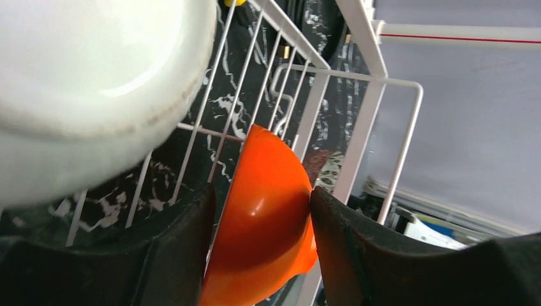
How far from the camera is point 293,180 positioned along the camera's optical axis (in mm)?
137

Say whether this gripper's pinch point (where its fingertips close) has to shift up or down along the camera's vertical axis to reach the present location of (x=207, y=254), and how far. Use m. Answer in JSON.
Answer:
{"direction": "down", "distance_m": 0.029}

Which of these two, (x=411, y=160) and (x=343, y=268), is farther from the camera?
(x=411, y=160)

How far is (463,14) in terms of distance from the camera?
0.478 metres

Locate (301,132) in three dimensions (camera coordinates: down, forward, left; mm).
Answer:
(-23, 271, -35)

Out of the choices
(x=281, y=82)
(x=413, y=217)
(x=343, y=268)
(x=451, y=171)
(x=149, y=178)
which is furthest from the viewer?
(x=451, y=171)

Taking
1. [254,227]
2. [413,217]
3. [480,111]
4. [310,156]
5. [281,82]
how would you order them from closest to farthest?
[254,227], [281,82], [310,156], [413,217], [480,111]

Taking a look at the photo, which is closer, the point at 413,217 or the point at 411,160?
the point at 413,217

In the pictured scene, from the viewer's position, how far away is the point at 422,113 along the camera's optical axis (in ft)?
2.097

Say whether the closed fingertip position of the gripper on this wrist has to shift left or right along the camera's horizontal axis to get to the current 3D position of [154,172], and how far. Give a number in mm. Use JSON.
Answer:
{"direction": "left", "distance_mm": 78}

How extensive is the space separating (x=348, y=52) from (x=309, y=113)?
0.747 ft

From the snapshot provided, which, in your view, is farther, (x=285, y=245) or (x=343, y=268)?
(x=285, y=245)

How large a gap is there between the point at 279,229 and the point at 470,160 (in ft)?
2.357

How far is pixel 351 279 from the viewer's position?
79 millimetres

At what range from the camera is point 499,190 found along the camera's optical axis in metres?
0.667

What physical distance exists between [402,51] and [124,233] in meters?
0.637

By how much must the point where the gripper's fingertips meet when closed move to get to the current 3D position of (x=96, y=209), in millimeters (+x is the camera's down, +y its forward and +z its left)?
(16, 22, 103)

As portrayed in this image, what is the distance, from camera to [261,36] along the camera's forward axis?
0.254 meters

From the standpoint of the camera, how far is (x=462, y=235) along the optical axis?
29.81 inches

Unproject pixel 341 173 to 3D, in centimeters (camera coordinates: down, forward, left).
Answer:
(1.5, 24.5, -6.7)

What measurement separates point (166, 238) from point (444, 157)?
30.66 inches

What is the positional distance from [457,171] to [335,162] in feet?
1.609

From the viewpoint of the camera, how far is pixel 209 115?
0.229 m

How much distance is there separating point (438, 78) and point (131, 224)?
0.626m

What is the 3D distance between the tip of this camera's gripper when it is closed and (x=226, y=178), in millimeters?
128

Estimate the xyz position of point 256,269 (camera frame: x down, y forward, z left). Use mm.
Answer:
(49, 119, 4)

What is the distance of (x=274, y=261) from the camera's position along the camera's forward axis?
0.402 ft
